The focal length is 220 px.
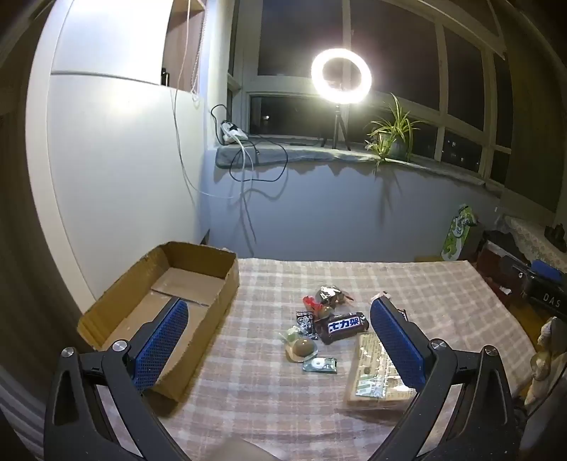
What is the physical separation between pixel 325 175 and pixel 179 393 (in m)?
0.775

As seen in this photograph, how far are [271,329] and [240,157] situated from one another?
2.063 ft

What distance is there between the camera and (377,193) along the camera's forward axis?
79.8cm

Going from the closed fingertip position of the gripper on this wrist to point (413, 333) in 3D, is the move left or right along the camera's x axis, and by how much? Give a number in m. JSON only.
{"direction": "right", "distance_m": 0.053}

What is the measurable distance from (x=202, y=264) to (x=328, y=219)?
1.877 ft

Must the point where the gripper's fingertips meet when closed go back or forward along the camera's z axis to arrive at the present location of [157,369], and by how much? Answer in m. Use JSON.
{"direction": "back", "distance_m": 0.064}

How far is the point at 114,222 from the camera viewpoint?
0.304 m

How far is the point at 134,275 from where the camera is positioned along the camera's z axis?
32.2cm

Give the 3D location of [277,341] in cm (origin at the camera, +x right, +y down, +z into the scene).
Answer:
(-0.5, 15.5, 29.1)

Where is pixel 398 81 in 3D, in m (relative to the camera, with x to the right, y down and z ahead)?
(0.913, -1.186, 1.187)

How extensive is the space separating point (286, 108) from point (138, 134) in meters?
1.274

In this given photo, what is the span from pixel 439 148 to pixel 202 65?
5.968 ft

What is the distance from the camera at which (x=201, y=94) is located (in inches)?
25.35

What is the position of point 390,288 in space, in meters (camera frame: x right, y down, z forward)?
(0.216, 0.106, 0.382)

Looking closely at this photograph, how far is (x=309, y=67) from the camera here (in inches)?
47.01

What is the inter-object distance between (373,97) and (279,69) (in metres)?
0.710

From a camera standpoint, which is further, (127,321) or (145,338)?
(127,321)

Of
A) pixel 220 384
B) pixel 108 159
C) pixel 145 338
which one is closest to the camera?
pixel 145 338

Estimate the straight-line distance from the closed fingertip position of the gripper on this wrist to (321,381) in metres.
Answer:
0.186

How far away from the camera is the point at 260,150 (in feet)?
2.446

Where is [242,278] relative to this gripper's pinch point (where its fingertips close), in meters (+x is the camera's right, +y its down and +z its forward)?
(-0.075, 0.053, 0.290)

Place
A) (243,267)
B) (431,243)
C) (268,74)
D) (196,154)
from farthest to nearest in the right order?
(268,74) → (431,243) → (196,154) → (243,267)

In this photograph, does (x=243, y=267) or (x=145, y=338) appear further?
(x=243, y=267)

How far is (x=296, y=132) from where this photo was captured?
1.446 metres

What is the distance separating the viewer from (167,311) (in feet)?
0.280

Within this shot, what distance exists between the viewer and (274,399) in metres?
0.205

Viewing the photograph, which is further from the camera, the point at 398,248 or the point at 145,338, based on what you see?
the point at 398,248
